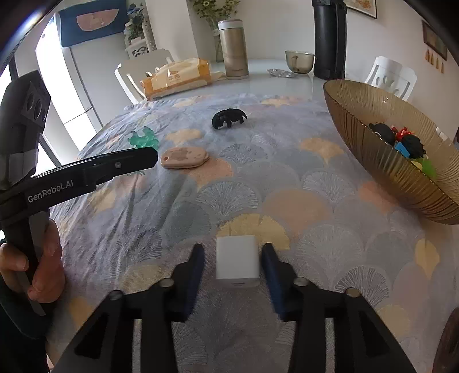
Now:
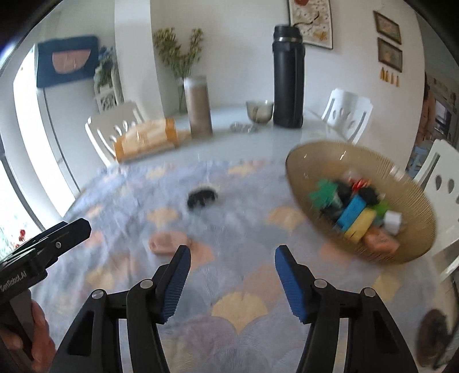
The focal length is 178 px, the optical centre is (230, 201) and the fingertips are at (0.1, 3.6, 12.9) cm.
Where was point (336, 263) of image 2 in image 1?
[376, 206]
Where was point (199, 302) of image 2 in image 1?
[203, 222]
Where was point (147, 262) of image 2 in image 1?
[155, 177]
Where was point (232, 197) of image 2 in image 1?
[263, 122]
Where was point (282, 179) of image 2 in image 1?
[320, 115]
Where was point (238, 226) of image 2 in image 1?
[266, 147]
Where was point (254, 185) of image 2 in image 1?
[289, 115]
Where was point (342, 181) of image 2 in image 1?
[386, 125]
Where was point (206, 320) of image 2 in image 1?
[207, 243]
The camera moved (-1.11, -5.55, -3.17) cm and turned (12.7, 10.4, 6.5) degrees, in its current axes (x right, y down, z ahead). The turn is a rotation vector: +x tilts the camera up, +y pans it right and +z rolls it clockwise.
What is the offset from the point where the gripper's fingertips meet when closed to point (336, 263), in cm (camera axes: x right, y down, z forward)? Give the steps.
Same point in image 1: (376, 206)
Lens distortion: too large to triangulate
Estimated depth ≈ 18.4 cm
Right of the camera ≈ 13.3 cm
Down from the camera ≈ 7.7 cm
Offset = (right, down, depth) − fingertips = (13.3, 7.7, 18.4) − (0.1, 3.6, 12.9) = (13.2, 4.1, 5.5) cm
Is that point where the fingertips would close? no
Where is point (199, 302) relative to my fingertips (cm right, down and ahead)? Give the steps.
Same point in image 1: (203, 222)
Lens distortion: too large to triangulate
Estimated depth ≈ 16.6 cm
Right of the camera ≈ -3.3 cm
Down from the camera ≈ 10.8 cm
Offset = (right, down, depth) − fingertips = (-3.3, 10.8, 16.6) − (0.1, 3.6, 12.9) = (-3.4, 7.2, 3.7) cm
Is that point where the fingertips would close? no
